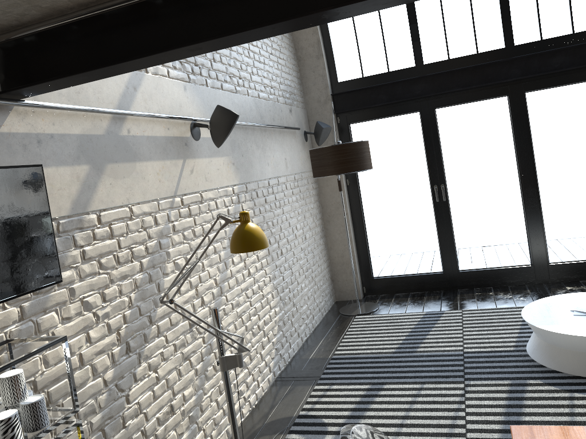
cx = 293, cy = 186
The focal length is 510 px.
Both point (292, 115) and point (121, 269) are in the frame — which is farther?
point (292, 115)

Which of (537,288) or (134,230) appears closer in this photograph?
(134,230)

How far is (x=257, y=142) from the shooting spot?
15.6 feet

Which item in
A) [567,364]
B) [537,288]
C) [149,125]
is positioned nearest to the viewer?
[149,125]

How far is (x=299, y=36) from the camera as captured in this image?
20.8ft

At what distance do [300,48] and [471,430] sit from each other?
4.70m

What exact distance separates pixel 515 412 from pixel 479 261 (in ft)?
14.6

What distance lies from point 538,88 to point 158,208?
15.3 feet

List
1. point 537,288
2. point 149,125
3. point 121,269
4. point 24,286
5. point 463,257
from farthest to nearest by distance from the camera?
point 463,257
point 537,288
point 149,125
point 121,269
point 24,286

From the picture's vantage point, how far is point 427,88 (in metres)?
6.09

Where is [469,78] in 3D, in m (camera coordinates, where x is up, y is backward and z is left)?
(1.27, -5.94, -2.07)

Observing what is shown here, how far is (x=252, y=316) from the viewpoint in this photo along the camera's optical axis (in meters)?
4.11

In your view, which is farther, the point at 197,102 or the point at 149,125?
the point at 197,102

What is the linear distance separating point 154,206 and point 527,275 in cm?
472

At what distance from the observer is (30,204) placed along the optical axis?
169 centimetres

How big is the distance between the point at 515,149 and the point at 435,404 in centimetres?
348

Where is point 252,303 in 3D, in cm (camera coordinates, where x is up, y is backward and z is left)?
(-96, -414, 33)

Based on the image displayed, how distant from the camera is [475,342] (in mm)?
4491

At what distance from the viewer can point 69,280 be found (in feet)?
7.59

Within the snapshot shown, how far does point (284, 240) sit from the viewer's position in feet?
16.6

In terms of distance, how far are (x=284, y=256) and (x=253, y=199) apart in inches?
32.6

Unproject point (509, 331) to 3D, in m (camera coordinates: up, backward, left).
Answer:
(-1.32, -4.62, -1.97)

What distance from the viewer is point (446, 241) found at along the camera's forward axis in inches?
244
